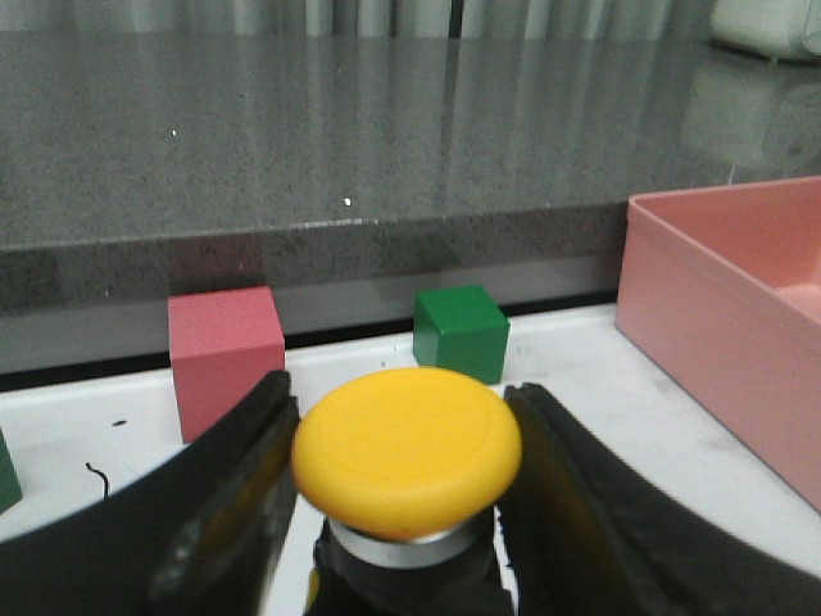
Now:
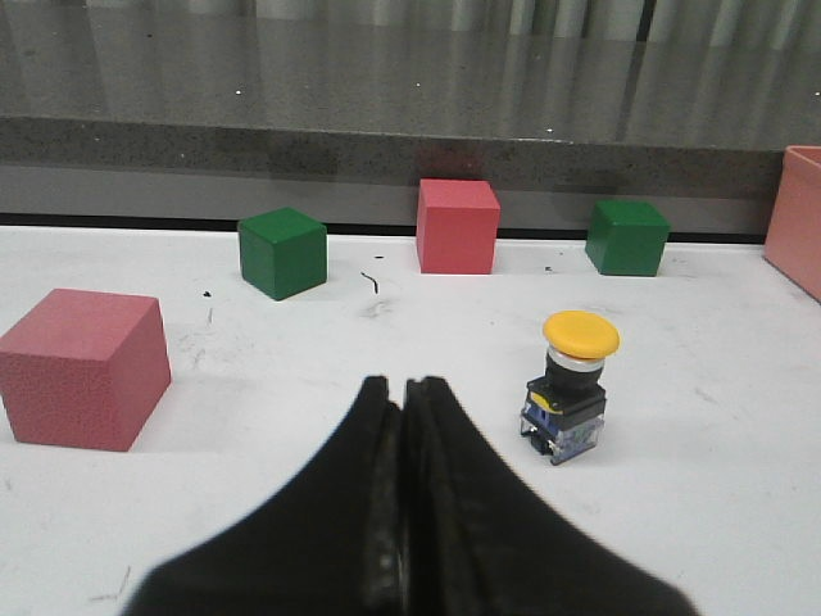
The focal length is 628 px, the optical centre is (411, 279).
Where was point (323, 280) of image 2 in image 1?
[18, 497]
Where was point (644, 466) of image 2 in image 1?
out of view
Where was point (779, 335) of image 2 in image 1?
[653, 459]
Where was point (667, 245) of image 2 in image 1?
[511, 327]
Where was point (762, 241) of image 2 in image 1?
[614, 304]
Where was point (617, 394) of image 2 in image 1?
out of view
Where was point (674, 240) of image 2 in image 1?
[518, 314]
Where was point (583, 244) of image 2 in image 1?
[410, 342]
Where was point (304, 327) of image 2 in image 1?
out of view
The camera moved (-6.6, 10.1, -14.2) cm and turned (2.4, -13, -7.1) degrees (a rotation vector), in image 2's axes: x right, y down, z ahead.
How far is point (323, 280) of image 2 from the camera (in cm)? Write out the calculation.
Same point in image 1: (18, 497)
Lens distortion: small
Corrected for the turn = (18, 497) rotated by (-2.4, 13, 7.1) degrees = (168, 464)
Shift in y = 464 - 280 = 184 px
Pixels from centre = 464 - 279 = 185 px
Depth = (focal length * move down - pixels from centre * move ahead) / shift = (628 * 10.1 - 185 * (-14.2)) / 184 = (6342.8 - (-2627)) / 184 = 8969.8 / 184 = 48.7 cm
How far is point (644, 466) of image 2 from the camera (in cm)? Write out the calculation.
Same point in image 1: out of view, so can't triangulate
Estimated depth ~ 34.4 cm
